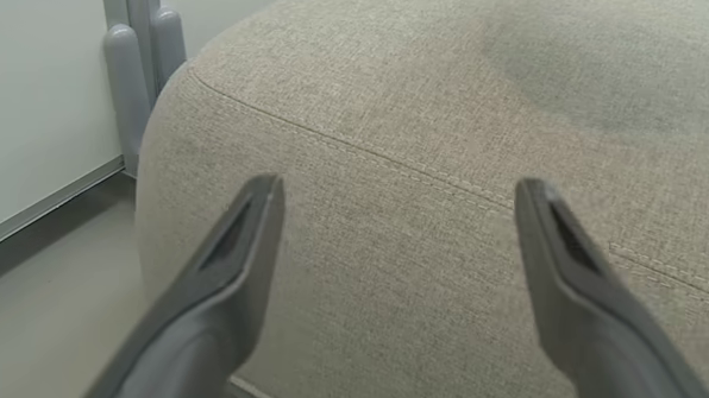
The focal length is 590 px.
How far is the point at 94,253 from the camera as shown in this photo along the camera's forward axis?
0.685 m

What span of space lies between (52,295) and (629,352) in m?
0.669

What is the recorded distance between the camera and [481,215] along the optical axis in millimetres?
298

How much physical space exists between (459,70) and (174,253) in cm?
22.6

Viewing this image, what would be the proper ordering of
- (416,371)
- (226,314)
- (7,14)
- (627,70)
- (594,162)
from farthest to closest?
(7,14) → (627,70) → (416,371) → (594,162) → (226,314)

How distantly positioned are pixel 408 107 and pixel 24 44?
0.411 meters

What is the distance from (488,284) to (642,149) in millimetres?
113

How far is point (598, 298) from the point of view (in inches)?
2.99

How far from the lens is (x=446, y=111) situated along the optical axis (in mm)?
328

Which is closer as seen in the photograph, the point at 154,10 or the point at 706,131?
the point at 706,131

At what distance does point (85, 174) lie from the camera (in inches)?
26.67

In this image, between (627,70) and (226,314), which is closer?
(226,314)

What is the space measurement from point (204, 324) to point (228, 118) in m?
0.294

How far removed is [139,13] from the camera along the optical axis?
25.50 inches

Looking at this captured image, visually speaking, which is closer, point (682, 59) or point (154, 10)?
point (682, 59)

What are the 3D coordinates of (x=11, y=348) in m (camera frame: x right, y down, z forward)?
(-0.327, 0.143, 0.578)

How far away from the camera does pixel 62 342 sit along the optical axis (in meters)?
0.589

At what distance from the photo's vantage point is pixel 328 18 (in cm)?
40.4

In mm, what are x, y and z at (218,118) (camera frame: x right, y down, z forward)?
(-82, -51, 362)

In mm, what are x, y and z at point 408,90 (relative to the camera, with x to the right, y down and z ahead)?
(34, -64, 340)

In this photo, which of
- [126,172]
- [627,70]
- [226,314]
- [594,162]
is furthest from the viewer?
[126,172]

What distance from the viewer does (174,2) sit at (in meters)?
0.690

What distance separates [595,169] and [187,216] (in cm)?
24.9
